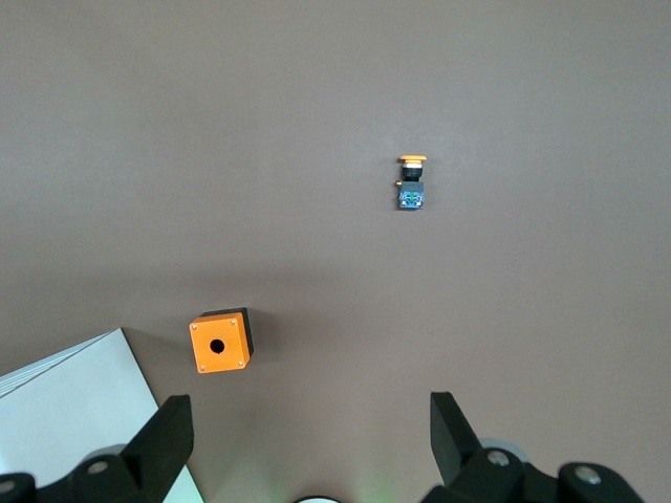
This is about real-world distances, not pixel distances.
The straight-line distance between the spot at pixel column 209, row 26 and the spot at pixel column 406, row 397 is 64.7 centimeters.
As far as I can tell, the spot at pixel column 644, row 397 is 65.2 centimeters from the camera.
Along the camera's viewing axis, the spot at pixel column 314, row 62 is 59.5 centimeters out.
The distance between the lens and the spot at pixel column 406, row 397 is 66.0 centimeters.
